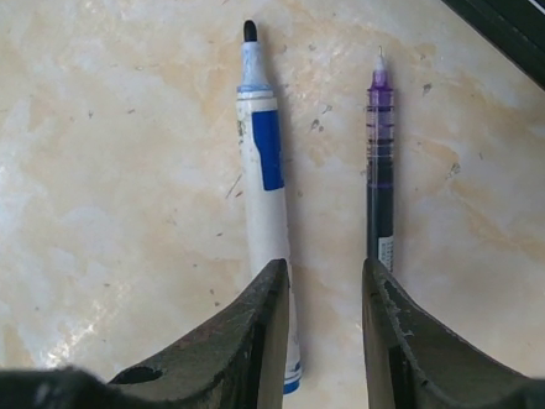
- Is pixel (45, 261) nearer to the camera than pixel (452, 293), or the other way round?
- It looks like pixel (452, 293) is nearer.
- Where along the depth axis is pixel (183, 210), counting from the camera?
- Its depth is about 219 mm.
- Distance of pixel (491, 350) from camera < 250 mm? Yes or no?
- Yes
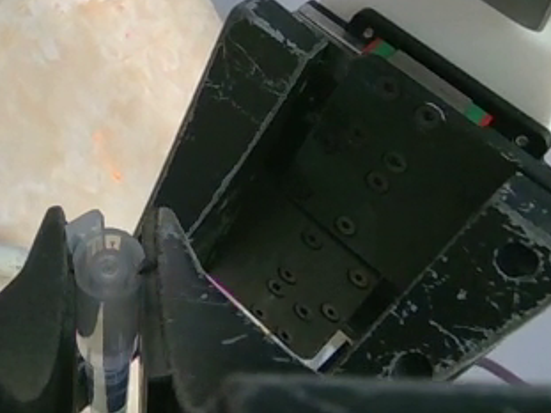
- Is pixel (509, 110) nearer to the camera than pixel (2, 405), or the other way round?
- It looks like pixel (2, 405) is nearer.
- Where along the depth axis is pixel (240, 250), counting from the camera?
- Its depth is about 210 mm.
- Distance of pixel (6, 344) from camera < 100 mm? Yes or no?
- Yes
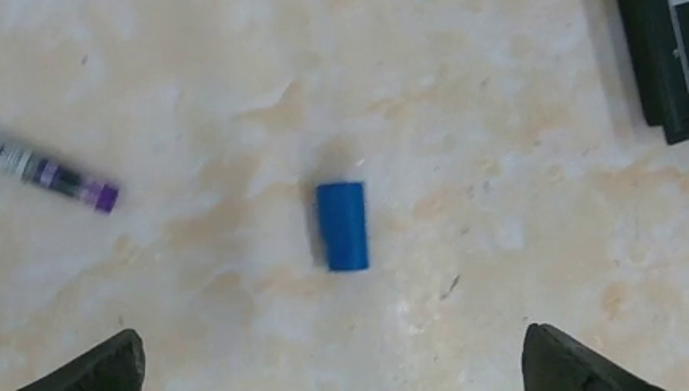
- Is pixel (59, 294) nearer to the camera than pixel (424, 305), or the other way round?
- It looks like pixel (59, 294) is nearer.
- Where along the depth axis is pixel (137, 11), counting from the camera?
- Its depth is about 231 mm.
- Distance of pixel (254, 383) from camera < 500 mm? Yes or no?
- Yes
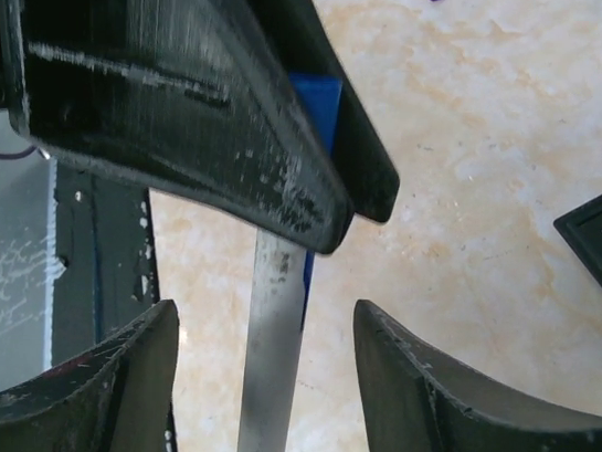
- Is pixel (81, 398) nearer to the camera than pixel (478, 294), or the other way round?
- It looks like pixel (81, 398) is nearer.
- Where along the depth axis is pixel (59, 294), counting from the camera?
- Its depth is about 429 mm.
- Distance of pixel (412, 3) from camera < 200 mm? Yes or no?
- No
